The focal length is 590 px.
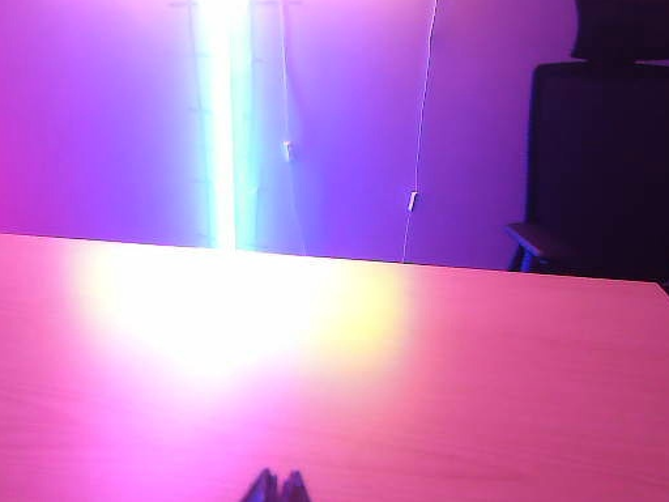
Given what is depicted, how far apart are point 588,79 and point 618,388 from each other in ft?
3.673

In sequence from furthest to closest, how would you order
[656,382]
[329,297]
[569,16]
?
[569,16], [329,297], [656,382]

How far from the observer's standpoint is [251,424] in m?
0.422

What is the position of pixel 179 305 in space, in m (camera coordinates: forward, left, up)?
(0.609, 0.159, -0.056)

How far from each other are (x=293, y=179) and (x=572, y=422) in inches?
62.29

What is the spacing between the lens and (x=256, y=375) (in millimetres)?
483

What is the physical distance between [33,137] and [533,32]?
1.637 meters

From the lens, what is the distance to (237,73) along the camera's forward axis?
1866 millimetres

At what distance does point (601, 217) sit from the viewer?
1447mm

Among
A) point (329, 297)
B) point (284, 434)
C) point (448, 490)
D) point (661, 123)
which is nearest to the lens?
point (448, 490)

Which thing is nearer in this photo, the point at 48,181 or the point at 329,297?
the point at 329,297

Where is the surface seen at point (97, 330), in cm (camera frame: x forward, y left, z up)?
(55.3, 22.0, -7.4)

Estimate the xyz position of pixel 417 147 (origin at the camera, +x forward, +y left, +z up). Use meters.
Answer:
(1.846, -0.257, 0.322)

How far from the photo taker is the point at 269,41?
1824mm

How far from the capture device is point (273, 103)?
187.9 centimetres

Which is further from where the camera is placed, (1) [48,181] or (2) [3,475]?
(1) [48,181]

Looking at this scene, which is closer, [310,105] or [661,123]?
[661,123]

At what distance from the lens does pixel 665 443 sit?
414 millimetres

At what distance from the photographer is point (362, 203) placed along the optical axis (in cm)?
193.0

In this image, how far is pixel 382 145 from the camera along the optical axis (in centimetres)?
186.3

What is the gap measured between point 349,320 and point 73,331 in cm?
25.7

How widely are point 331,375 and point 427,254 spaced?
149.8 centimetres

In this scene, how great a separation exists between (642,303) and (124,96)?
5.697ft
